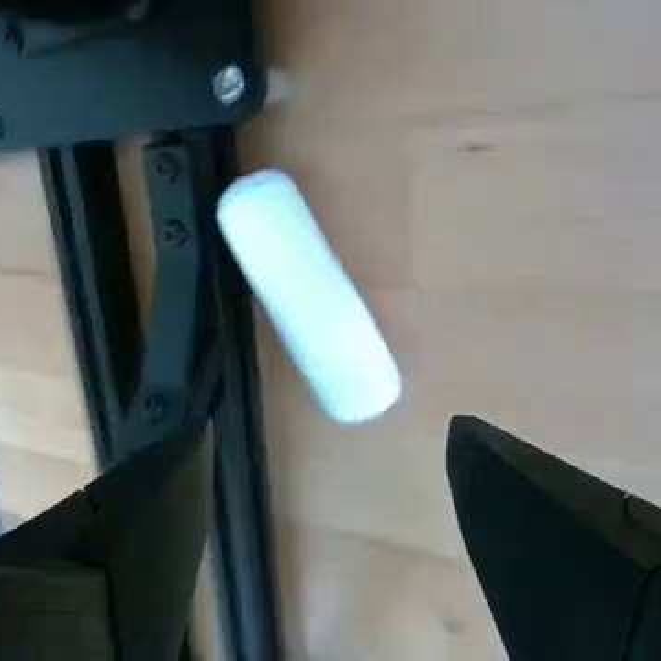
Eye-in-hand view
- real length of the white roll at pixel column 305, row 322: 0.082 m
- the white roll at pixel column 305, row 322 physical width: 0.028 m
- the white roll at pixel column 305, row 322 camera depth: 0.179 m
